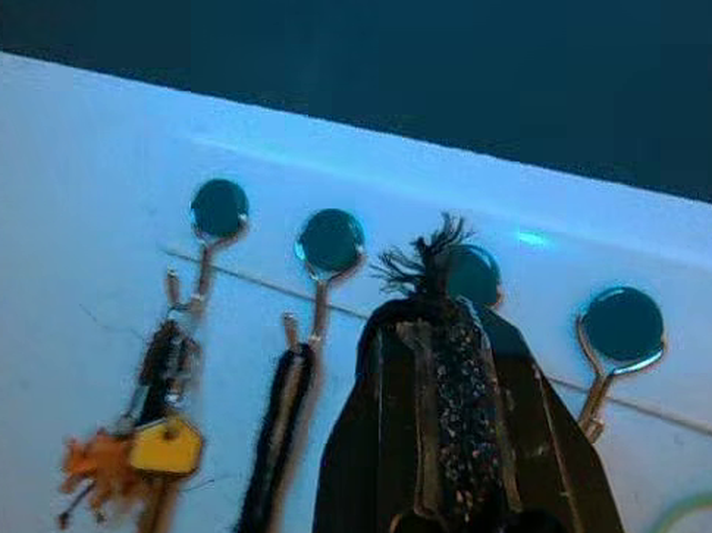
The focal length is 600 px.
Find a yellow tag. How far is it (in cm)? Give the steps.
Location: (162, 447)
Endpoints: (162, 473), (170, 415)
Apparent span = sqrt((170 - 162)^2 + (473 - 415)^2) = 59 px
Physical span: about 1.6 cm
Distance = focal length * physical span / apparent span = 600 * 1.6 / 59 = 16.3 cm
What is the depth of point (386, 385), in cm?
8.0
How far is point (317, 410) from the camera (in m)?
0.16
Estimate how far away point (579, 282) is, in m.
0.14
